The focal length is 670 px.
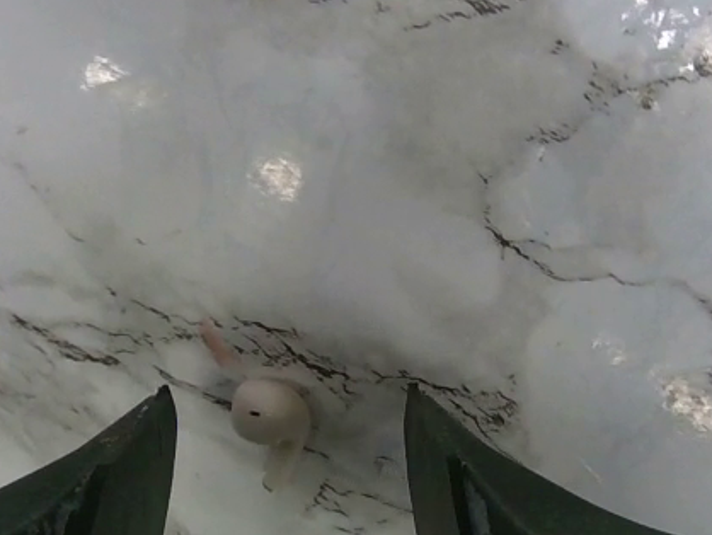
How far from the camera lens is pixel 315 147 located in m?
0.139

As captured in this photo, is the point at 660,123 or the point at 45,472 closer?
the point at 45,472

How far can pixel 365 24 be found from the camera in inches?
5.15

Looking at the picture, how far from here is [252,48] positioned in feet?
0.446

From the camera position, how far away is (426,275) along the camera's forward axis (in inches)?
5.63

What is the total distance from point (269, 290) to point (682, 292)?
8.5 centimetres

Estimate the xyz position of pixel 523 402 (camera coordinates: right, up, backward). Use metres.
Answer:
(0.037, -0.030, -0.148)

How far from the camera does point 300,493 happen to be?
6.53 inches

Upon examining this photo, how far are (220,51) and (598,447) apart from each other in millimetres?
116

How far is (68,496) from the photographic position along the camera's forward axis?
0.282 ft

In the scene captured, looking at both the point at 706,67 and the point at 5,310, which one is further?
the point at 5,310

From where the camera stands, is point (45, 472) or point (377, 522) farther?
point (377, 522)

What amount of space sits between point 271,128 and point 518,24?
2.00 inches

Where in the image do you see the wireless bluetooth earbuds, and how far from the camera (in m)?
(273,411), 0.147 m

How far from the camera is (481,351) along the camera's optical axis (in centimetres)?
14.6

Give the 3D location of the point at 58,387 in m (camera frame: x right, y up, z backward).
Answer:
(-0.078, -0.032, -0.170)

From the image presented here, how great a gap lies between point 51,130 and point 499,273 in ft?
0.338

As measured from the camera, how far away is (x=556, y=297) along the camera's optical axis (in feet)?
0.458
